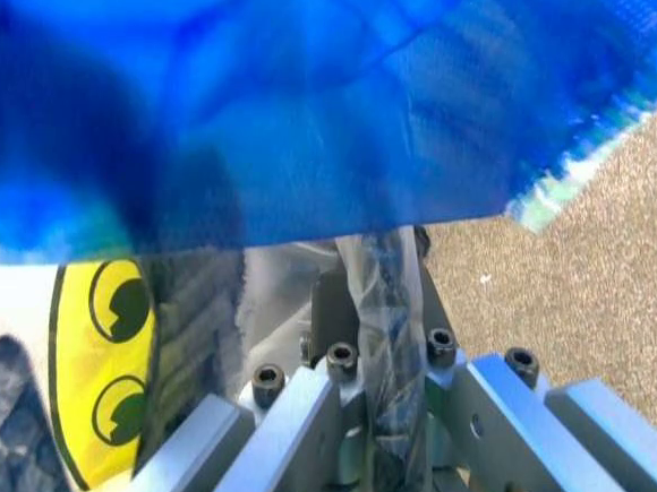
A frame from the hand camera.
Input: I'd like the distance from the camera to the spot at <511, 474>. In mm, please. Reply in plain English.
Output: Around 68 mm.
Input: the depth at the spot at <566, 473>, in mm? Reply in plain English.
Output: It's 57 mm away.
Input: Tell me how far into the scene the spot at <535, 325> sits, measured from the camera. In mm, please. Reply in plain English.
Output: The camera is 355 mm from the spot at <535, 325>.
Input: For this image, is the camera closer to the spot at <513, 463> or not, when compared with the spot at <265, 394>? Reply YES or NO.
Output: YES
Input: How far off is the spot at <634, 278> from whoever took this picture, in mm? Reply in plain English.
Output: 324 mm or so.
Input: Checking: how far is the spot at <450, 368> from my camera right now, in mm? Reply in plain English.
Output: It's roughly 94 mm from the lens.
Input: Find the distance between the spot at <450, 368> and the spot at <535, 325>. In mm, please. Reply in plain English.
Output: Somewhere around 313 mm.
